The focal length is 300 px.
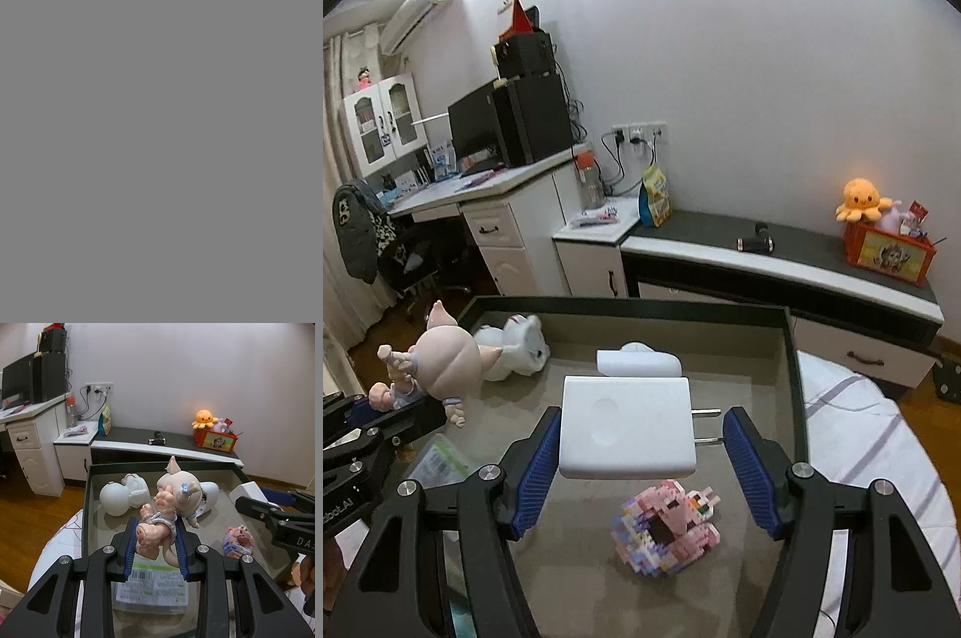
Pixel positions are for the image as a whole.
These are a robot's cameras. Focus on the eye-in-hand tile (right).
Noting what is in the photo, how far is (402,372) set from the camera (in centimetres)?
10.7

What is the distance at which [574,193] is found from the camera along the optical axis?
3.884ft

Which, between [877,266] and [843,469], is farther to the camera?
[877,266]

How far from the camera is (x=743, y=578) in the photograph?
117mm

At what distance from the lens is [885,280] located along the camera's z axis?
2.490 feet

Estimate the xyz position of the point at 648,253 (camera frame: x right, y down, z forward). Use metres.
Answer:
(0.022, -0.219, 0.998)

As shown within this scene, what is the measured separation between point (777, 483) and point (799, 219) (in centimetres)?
119.8

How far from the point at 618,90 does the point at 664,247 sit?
0.706 meters

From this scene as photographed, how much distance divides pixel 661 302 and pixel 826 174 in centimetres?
104.2

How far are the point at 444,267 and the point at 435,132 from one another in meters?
1.077

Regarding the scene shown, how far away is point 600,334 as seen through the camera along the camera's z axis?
252 mm

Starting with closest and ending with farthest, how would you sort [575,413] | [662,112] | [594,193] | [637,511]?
[575,413] < [637,511] < [662,112] < [594,193]

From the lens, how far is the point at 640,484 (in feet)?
0.566

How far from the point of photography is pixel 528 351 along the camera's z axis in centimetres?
22.1

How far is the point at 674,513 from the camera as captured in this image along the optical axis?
0.445ft

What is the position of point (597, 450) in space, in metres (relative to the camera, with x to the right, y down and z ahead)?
(-0.015, 0.045, 0.097)

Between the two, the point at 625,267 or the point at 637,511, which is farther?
the point at 625,267
